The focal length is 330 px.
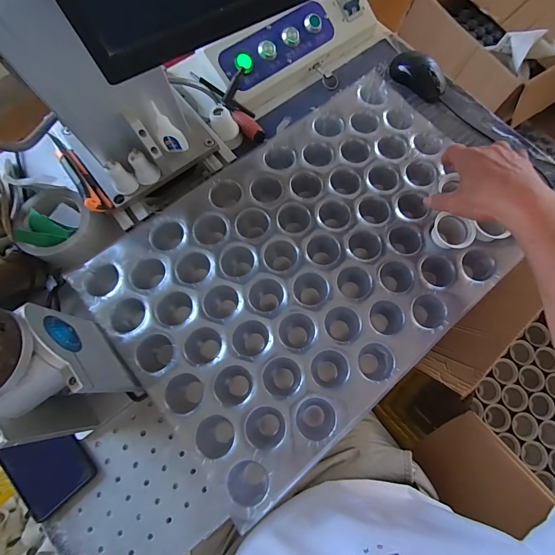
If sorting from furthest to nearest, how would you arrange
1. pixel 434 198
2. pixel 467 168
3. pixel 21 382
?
1. pixel 434 198
2. pixel 467 168
3. pixel 21 382

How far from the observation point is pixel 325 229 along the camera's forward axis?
17.85 inches

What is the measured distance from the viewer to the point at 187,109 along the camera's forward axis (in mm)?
553

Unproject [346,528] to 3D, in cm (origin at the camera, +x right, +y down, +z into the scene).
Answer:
(6.9, 24.2, 31.4)

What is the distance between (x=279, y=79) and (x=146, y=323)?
462 millimetres

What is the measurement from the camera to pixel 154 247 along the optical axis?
0.461 m

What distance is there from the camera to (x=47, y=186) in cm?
48.2

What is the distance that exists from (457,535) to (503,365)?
590 mm

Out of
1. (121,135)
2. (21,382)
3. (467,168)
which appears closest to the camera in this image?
(21,382)

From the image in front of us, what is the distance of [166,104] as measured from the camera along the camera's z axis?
1.465 ft

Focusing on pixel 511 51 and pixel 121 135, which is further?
pixel 511 51

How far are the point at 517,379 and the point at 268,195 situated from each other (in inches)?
27.05

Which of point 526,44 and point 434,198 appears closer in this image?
point 434,198

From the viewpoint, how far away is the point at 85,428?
0.422m

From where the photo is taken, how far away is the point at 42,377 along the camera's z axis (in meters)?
0.320

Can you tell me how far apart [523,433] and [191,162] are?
2.853 feet

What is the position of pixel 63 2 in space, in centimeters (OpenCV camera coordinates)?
(-14.3, -18.6, 24.2)

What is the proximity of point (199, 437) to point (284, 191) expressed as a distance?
1.091 feet

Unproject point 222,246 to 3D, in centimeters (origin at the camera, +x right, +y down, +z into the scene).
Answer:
(-7.0, -4.1, 45.3)

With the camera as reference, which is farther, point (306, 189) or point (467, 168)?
point (306, 189)

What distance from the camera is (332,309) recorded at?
1.358 feet

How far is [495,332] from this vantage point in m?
0.540

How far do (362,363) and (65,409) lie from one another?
14.09 inches
